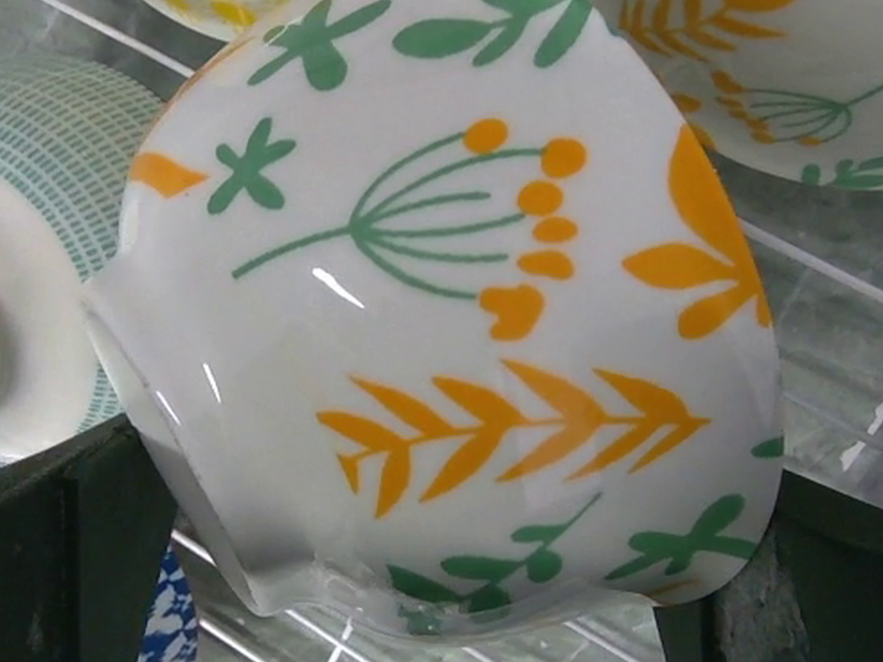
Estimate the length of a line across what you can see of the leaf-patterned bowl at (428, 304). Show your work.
Physical size ≈ 7.8 cm
Edge pixels: (264, 19), (596, 596)
Apparent size = √((596 - 264)² + (596 - 19)²) = 666 px
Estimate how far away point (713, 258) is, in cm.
6.9
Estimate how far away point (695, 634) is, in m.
0.11
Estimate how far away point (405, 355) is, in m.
0.07
